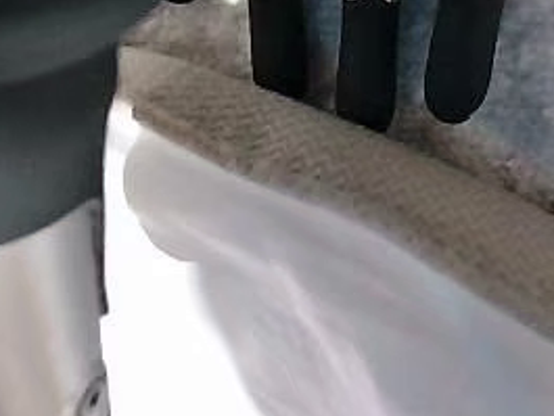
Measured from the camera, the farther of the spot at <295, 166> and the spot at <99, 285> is the spot at <295, 166>.
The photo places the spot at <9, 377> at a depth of 7.6 cm.
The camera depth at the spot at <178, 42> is 16.8 cm.
